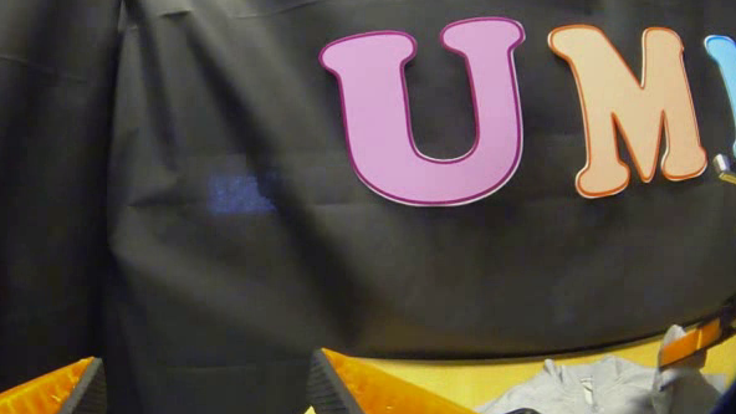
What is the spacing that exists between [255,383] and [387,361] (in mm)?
253

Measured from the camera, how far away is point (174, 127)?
0.618 m

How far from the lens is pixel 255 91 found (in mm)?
639

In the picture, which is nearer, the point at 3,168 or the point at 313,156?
the point at 3,168

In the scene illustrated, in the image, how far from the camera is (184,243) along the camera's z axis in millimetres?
634

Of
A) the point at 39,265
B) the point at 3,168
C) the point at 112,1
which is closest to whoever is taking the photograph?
the point at 3,168

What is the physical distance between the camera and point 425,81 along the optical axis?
2.061 feet

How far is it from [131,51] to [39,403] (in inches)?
29.10

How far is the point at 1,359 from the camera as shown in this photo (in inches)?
11.48

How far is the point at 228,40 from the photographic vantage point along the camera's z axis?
2.070ft

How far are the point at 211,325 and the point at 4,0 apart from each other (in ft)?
2.300

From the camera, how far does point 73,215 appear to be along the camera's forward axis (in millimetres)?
461

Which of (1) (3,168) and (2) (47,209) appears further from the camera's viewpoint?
(2) (47,209)

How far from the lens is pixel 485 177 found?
0.631m

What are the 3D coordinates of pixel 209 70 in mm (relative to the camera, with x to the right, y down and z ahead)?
(-269, -281, 631)

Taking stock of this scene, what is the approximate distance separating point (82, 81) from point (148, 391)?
67.2cm

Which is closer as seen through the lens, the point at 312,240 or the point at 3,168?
the point at 3,168

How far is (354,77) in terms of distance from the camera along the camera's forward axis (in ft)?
2.078

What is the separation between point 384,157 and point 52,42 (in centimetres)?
56.8

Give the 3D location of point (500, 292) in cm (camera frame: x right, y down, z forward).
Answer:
(24.7, 16.7, 67.1)

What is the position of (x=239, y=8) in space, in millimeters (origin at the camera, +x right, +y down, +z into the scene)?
(-211, -428, 638)

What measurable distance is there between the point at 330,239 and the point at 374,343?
9.98 inches

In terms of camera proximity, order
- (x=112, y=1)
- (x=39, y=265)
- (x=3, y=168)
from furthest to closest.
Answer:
(x=112, y=1) > (x=39, y=265) > (x=3, y=168)
